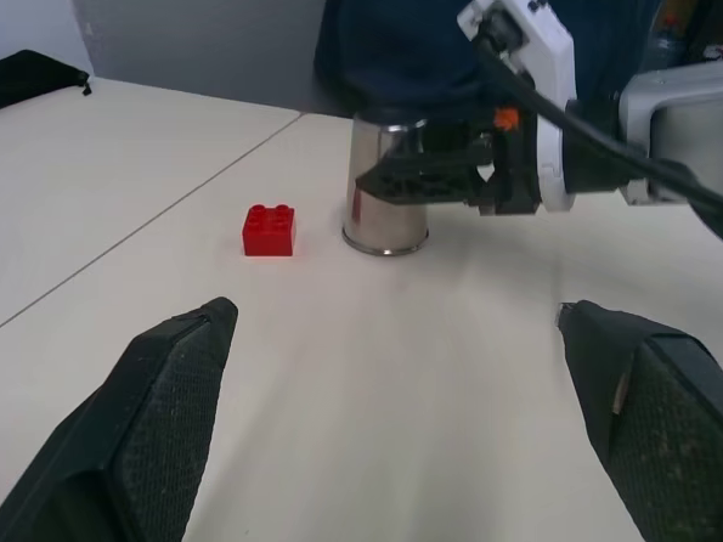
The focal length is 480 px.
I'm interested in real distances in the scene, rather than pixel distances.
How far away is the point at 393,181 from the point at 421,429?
132 mm

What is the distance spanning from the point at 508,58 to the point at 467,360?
149 mm

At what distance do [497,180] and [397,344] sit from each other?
10.1 cm

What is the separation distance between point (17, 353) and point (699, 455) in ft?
0.96

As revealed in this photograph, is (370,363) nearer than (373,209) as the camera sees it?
Yes

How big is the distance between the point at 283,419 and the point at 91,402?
163 mm

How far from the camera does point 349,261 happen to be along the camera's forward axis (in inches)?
12.64

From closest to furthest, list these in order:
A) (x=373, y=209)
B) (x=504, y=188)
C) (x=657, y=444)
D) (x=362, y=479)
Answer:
(x=657, y=444) < (x=362, y=479) < (x=504, y=188) < (x=373, y=209)

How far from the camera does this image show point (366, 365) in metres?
0.25

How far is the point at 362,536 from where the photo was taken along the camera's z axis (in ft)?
0.58

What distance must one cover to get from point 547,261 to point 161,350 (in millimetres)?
300

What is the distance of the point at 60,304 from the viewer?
27.7 centimetres

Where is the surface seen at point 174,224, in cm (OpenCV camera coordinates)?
(-13.8, -3.5, 35.2)

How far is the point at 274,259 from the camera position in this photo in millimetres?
321

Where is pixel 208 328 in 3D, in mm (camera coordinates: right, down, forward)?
(-28, 11, 87)

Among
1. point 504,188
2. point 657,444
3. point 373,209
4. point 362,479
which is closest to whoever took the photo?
point 657,444

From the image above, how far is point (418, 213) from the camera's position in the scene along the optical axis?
1.032ft

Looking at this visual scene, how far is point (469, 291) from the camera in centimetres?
30.0

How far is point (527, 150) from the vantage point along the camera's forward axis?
23.0 centimetres

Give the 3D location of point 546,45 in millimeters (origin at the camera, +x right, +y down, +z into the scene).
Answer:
(81, -99, 210)

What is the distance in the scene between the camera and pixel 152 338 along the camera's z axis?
0.251ft

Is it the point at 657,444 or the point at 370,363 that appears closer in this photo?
the point at 657,444

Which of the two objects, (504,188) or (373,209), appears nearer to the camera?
(504,188)
